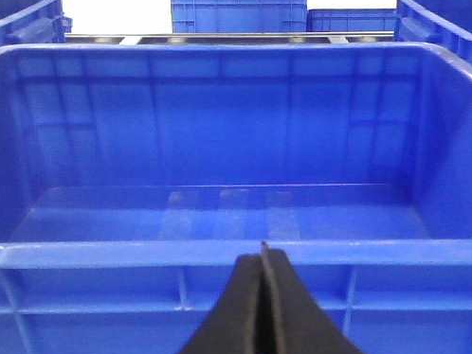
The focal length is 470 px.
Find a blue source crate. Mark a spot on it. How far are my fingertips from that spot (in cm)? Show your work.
Where the fingertips would meet: pixel (265, 287), depth ≈ 11.7 cm
Blue source crate: pixel (197, 13), depth ≈ 148.5 cm
Forward = object depth − fingertip depth = 148.5 − 11.7 = 136.8 cm
Right of the fingertips ≈ -17.9 cm
Down from the fingertips ≈ -49.5 cm
Total distance = √(forward² + right² + down²) = √(136.8² + (-17.9)² + (-49.5)²) = 146.6 cm
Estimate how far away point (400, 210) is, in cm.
49.2
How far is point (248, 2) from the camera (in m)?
1.473
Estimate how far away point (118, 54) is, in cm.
45.3
